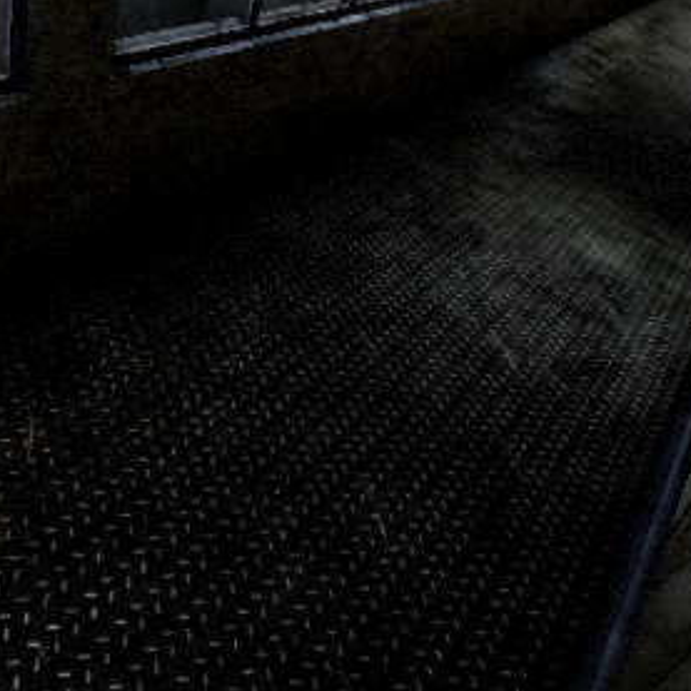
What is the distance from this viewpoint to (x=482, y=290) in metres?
4.27

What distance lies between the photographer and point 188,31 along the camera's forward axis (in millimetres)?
3453

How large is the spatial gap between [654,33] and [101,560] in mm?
10028

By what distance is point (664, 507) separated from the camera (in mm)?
2419

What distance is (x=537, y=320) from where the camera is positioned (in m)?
4.19

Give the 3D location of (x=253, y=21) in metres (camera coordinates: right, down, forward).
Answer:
(-0.44, -1.58, 3.68)

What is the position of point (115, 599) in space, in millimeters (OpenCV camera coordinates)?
(-672, 724, 2542)

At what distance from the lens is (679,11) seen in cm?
1157

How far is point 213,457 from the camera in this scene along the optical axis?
3.01m

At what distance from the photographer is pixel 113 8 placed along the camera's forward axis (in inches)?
111

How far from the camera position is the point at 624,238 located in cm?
517

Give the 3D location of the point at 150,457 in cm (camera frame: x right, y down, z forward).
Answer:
(-68, 37, 294)

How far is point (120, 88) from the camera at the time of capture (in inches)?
123
